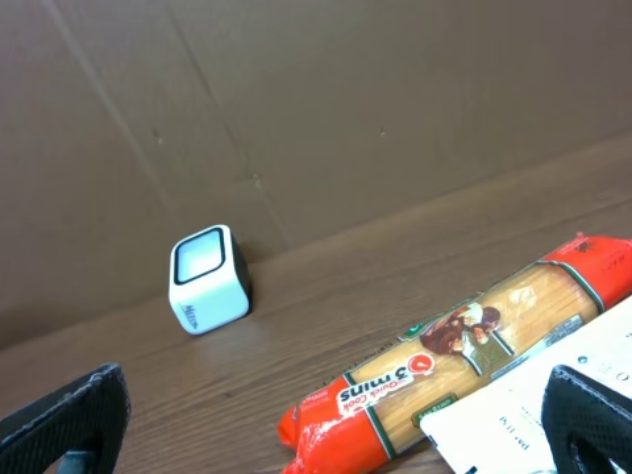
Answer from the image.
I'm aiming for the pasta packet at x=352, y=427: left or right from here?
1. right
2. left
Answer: 1. right
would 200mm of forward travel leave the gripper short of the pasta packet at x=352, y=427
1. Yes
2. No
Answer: 2. No
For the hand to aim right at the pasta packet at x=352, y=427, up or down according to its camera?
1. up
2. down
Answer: 2. down
